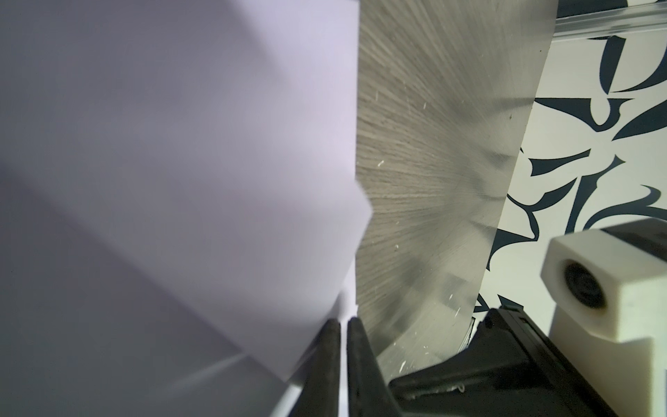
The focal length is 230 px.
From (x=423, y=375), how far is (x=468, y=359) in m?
0.027

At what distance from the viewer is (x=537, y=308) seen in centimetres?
58.1

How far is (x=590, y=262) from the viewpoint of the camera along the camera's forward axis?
3.56 inches

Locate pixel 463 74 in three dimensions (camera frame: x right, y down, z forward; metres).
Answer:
(0.077, -0.073, 0.146)

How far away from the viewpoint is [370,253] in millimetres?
108

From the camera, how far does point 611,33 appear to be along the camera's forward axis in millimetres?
504

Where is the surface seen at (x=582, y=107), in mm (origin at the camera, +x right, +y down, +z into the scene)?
(557, -199, 537)

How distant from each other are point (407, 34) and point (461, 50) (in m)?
0.065

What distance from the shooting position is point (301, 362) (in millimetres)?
86

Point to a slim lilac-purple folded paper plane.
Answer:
(181,181)

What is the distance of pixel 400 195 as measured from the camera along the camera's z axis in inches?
4.65

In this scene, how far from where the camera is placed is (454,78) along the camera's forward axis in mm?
136

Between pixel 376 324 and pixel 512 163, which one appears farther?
pixel 512 163

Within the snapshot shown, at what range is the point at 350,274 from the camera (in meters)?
0.099

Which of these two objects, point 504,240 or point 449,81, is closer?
point 449,81

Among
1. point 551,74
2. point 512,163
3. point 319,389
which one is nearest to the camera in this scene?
point 319,389

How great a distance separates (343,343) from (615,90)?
30.50 inches

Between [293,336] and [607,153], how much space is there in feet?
2.483
